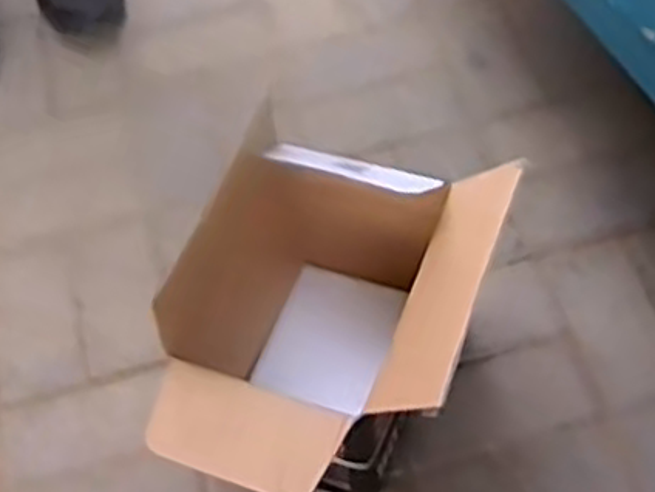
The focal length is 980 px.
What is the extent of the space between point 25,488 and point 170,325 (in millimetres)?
310

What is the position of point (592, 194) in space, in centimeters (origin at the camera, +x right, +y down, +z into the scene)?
(29.3, -5.6, 109.1)

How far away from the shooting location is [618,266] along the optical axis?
40.02 inches

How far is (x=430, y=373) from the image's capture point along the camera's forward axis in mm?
706

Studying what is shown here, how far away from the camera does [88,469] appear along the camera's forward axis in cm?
96.4

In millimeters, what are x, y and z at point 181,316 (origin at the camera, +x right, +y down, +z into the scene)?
(-117, 57, 780)

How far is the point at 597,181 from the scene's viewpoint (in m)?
1.098

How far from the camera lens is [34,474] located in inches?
38.07

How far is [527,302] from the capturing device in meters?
1.006

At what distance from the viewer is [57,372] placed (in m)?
1.034

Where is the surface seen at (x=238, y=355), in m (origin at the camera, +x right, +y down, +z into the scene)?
(-0.085, 0.105, 0.927)

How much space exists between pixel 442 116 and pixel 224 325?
43.2 cm

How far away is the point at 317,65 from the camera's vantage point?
123.0 cm

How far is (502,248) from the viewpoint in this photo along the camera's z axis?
1052 millimetres

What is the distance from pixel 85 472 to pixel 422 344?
16.47 inches

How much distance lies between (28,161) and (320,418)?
61.1 cm

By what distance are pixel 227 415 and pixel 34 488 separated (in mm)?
316
